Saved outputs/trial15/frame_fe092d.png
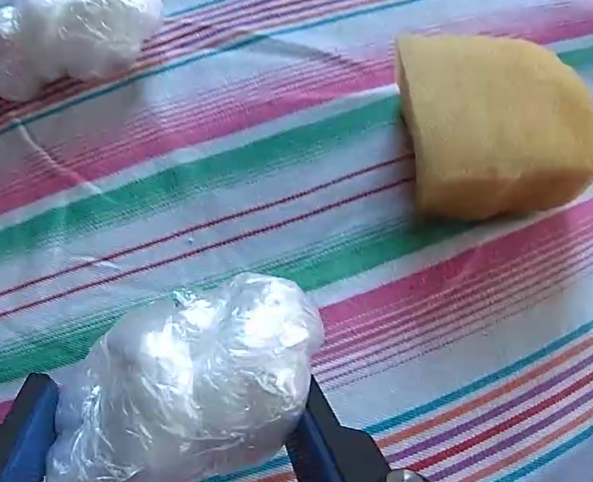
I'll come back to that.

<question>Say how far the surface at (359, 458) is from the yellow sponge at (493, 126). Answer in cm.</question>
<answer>9.7 centimeters.</answer>
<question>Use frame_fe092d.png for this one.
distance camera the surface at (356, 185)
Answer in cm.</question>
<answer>16.7 centimeters.</answer>
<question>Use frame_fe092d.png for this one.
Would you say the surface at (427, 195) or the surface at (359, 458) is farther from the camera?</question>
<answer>The surface at (427, 195).</answer>
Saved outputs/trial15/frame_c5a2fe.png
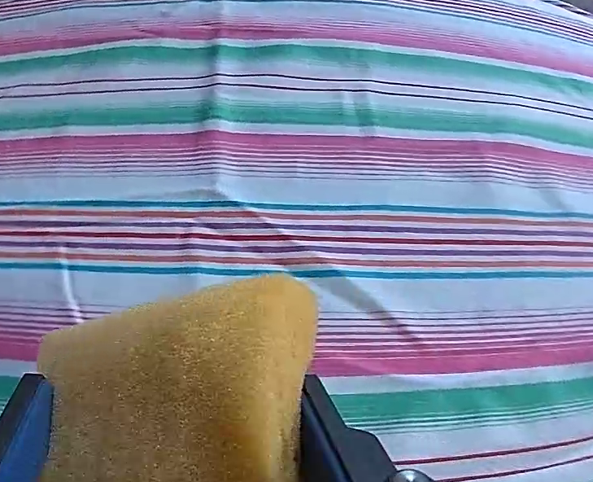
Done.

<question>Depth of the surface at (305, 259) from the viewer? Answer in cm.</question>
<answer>19.4 centimeters.</answer>
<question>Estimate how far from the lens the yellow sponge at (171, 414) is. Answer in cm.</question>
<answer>9.6 centimeters.</answer>
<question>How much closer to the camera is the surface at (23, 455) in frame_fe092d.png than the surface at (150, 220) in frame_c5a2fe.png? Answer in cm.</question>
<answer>11.7 centimeters.</answer>
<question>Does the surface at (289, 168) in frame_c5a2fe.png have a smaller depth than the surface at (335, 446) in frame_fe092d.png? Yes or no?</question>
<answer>No.</answer>
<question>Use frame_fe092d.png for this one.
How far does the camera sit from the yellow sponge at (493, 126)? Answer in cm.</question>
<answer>13.4 centimeters.</answer>
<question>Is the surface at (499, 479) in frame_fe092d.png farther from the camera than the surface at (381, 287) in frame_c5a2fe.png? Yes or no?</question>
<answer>No.</answer>
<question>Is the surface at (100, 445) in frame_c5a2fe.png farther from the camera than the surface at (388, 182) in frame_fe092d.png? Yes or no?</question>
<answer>No.</answer>
